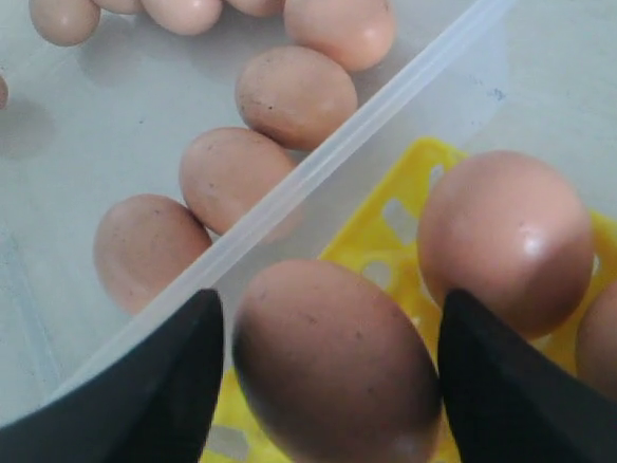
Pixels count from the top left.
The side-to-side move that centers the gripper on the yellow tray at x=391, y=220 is 20 mm right.
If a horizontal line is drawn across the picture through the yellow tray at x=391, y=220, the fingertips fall below it.
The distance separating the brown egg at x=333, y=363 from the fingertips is 23 mm.
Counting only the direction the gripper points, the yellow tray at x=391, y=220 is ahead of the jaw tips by 57 mm.
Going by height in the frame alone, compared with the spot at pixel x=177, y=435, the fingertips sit higher.
